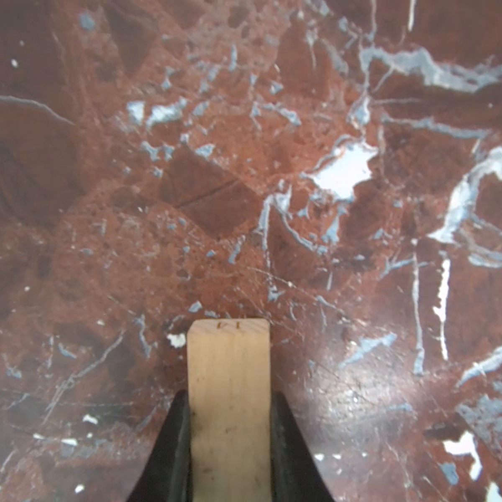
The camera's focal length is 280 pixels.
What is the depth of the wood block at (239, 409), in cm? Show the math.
True size ≈ 2.4 cm
Edges: (191, 411), (270, 409)
Size in pixels = √((270 - 191)² + (411 - 409)²) = 79 px
Depth = focal length × true size / size in pixels = 280 × 2.4 / 79 = 8.5 cm
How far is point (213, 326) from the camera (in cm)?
8.9
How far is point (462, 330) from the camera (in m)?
0.10
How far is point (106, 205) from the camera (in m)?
0.10
